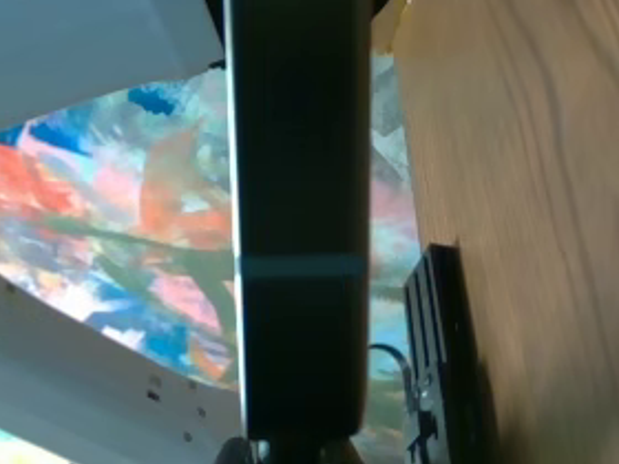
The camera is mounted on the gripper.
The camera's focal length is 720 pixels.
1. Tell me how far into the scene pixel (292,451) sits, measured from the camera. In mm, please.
Relative to the camera, pixel (292,451) sits at a depth of 80mm.
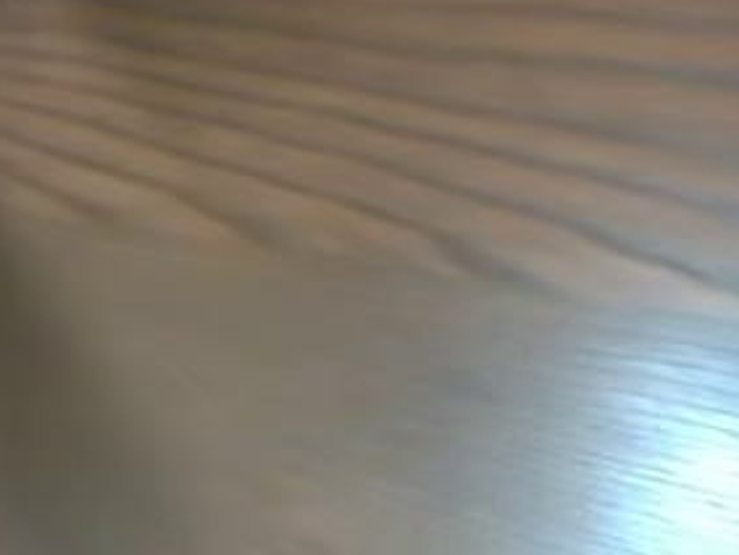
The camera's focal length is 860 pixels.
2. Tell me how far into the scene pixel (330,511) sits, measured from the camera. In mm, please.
Relative to the camera, pixel (330,511) sits at a depth of 303mm.
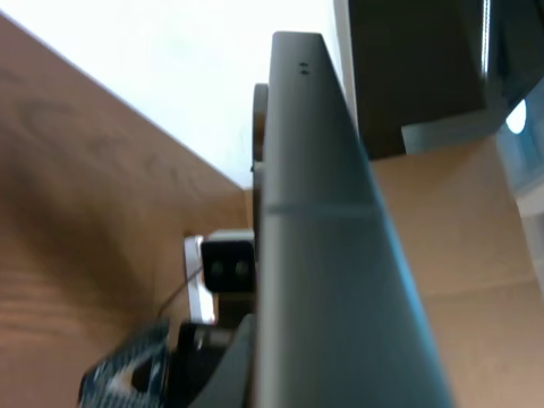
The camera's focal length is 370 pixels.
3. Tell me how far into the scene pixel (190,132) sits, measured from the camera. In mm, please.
Relative to the camera, pixel (190,132) sits at a depth of 784mm.
